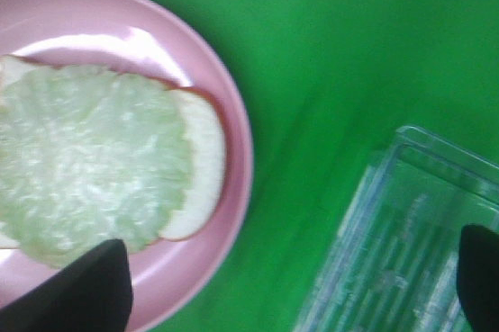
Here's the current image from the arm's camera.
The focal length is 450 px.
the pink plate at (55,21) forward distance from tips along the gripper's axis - 180 mm.
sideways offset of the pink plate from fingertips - Left by 134 mm.
